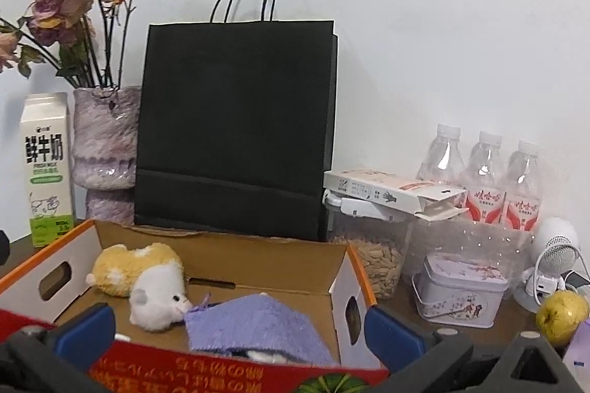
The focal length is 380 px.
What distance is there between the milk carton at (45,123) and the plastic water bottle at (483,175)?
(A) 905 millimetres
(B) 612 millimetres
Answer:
B
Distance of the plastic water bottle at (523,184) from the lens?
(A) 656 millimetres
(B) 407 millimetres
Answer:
B
